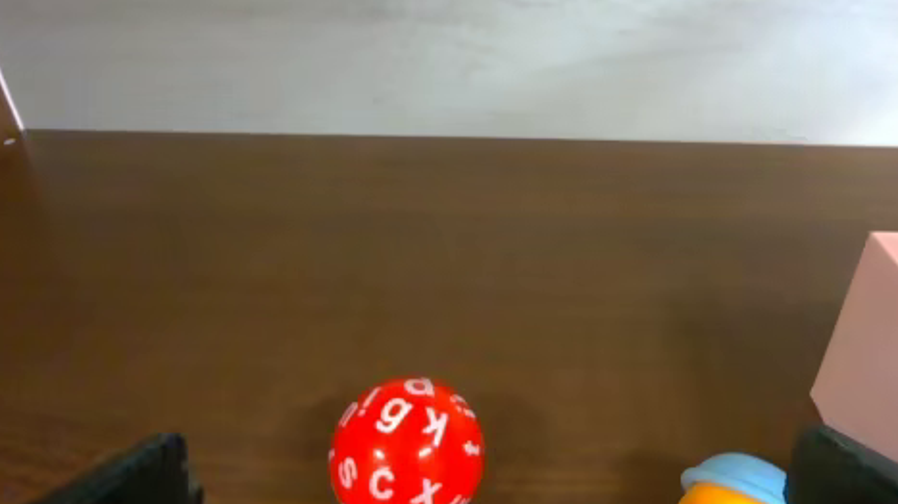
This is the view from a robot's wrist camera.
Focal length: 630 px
Compute the distance along the gripper's forward axis from the finger tips to the ball. I need it in centimetres. Write numbers in words. Eleven centimetres
In which lateral direction, left or right, does the ball sit relative to the gripper? Left
